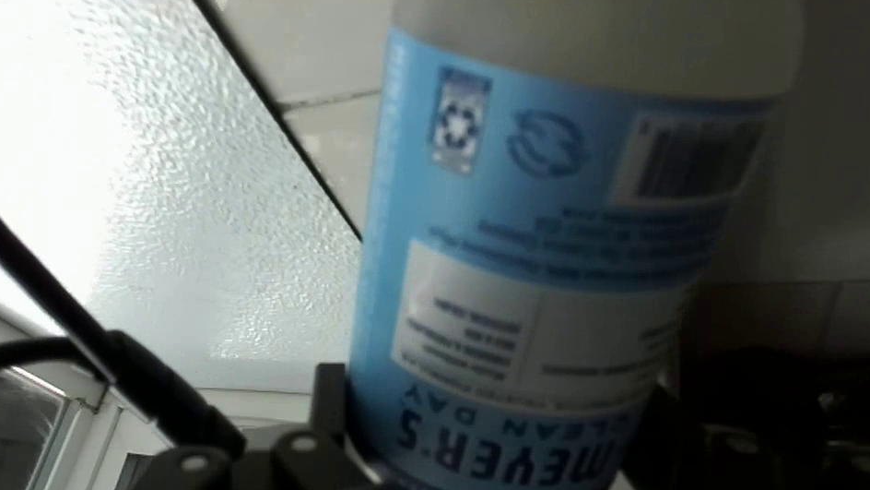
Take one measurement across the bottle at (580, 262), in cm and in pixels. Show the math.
Real size ≈ 5.8 cm
Endpoints: (363, 236), (698, 277)
Apparent size = √((698 − 363)² + (277 − 236)²) = 337 px
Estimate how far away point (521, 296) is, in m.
0.109
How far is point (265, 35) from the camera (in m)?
0.201
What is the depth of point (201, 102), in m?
0.229
